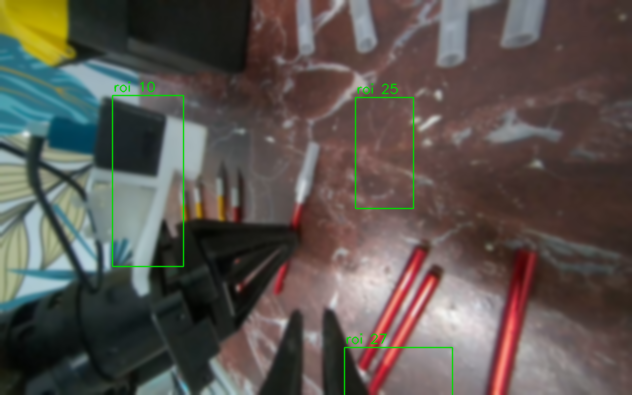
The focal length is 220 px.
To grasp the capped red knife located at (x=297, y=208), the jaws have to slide left.
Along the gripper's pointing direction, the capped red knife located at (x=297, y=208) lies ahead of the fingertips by 4.2 inches.
